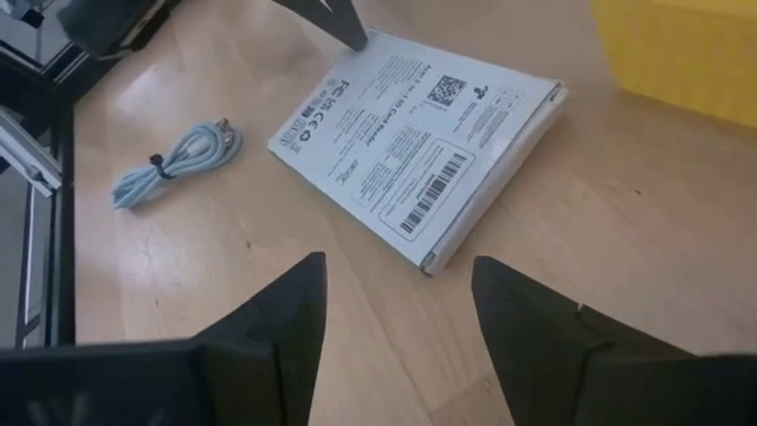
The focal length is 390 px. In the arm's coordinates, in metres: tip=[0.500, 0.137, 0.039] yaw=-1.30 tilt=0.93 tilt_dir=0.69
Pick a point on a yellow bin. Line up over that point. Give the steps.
Yellow bin: pixel (679, 42)
Where the gripper would land: (459, 308)
Error right in the picture ≈ 0.079 m
Error up in the picture ≈ 0.055 m
Picture right, in the arm's axes = (cos(yaw), sin(yaw)) = (cos(-1.30), sin(-1.30)) = (0.267, -0.964)
Picture up, in the arm's axes = (-sin(yaw), cos(yaw)) = (0.964, 0.267)
Move = error right × picture right + error up × picture up = 0.079 × (0.267, -0.964) + 0.055 × (0.964, 0.267) = (0.074, -0.061) m
Goal = tip + move = (0.500, 0.137) + (0.074, -0.061) = (0.574, 0.076) m
Distance to move = √(0.074² + (-0.061)²) = 0.096 m
Lined up before moving (within 0.02 m)? 0.096 ≥ 0.02, so no
